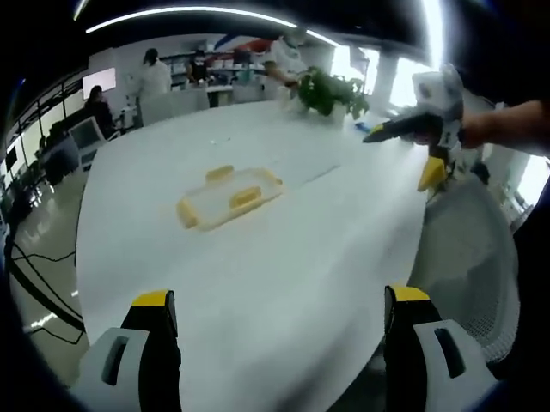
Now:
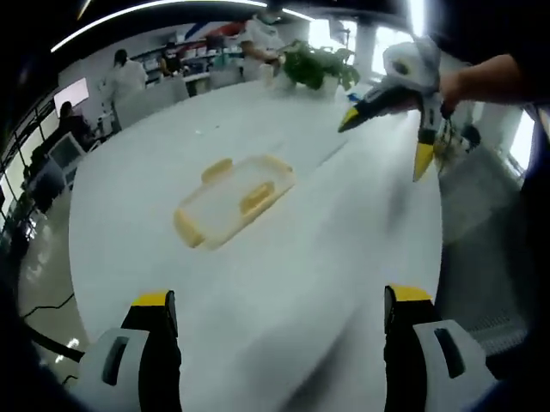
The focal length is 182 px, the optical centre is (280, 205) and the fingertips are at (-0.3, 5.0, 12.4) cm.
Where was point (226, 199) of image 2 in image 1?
[222, 196]
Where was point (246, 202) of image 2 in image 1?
[235, 200]
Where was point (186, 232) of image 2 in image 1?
[184, 216]
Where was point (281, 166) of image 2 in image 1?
[273, 177]
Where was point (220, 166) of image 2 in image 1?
[222, 171]
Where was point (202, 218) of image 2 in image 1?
[200, 208]
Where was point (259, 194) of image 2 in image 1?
[246, 195]
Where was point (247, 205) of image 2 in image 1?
[236, 202]
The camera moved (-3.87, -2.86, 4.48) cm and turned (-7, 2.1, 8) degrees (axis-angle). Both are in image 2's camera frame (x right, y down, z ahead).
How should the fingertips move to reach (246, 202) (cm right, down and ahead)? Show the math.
Match in image 1: (235, 200)
Lens distortion: small
Without the rotation = (235, 200) rotated by (7, -2.1, -8) degrees = (226, 184)
Shift in x = 226 − 246 = -20 px
Pixels from centre = 226 − 280 = -54 px
Depth = (focal length × move right − pixels from centre × move ahead) ÷ shift = (182 × (-3.87) − (-54) × 4.48) ÷ (-20) = (-704.34 − (-241.92)) ÷ (-20) = -462.42 ÷ (-20) = 23.1 cm
Right of the camera = (x − centre x) × depth ÷ focal length = (246 − 280) × 23.1 ÷ 182 = -4.3 cm
Down from the camera = (y − centre y) × depth ÷ focal length = (202 − 205) × 23.1 ÷ 182 = -0.4 cm
Offset = (right, down, depth) − fingertips = (-4.3, -0.4, 23.1) − (-0.3, 5.0, 12.4) = (-4.0, -5.4, 10.7) cm
Would the fingertips close on that exact spot? no
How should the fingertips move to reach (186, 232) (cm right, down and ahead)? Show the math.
Match in image 1: (184, 216)
Lens distortion: small
Without the rotation = (184, 216) rotated by (7, -2.1, -8) degrees = (177, 208)
Shift in y = 208 − 232 = -24 px
Pixels from centre = 208 − 205 = 3 px
Depth = (focal length × move down − pixels from centre × move ahead) ÷ shift = (182 × (-2.86) − 3 × 4.48) ÷ (-24) = (-520.52 − 13.44) ÷ (-24) = -533.96 ÷ (-24) = 22.2 cm
Right of the camera ≈ -12.6 cm
Down from the camera ≈ 3.6 cm
Offset = (right, down, depth) − fingertips = (-12.6, 3.6, 22.2) − (-0.3, 5.0, 12.4) = (-12.3, -1.4, 9.8) cm
Would the fingertips close on that exact spot? no
